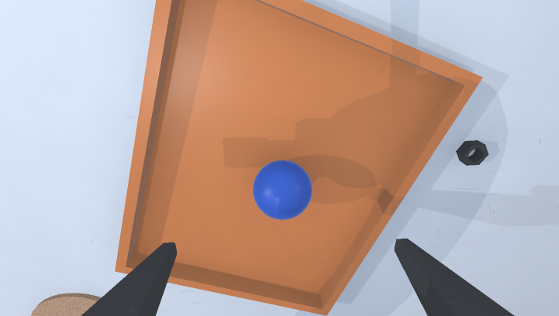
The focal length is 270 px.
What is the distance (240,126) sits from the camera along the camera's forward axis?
7.28 inches

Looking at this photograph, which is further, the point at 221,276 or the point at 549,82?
the point at 221,276

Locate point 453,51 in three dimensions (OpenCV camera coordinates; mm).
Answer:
(109, -67, 173)

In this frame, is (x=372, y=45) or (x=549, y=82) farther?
(x=549, y=82)

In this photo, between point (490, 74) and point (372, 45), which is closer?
point (372, 45)

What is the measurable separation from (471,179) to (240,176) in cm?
17.9

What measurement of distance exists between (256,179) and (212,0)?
107 millimetres

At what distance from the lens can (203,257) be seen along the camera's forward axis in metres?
0.233

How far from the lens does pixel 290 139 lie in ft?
0.625

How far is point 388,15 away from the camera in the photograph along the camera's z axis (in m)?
0.163

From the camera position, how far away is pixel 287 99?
0.178 metres

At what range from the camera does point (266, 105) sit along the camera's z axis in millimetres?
180

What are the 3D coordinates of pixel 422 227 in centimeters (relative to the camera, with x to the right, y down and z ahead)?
(12.1, 5.9, 23.4)

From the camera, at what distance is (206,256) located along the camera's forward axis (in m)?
0.233

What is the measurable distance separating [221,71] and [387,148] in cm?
12.6

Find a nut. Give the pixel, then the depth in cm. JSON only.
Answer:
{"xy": [475, 156], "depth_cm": 20.2}

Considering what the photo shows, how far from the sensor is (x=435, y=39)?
0.557ft

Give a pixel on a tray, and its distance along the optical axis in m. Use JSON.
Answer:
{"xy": [261, 110], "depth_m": 0.181}

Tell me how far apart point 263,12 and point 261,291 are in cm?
21.8

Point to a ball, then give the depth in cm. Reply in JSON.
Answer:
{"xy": [282, 190], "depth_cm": 16.4}
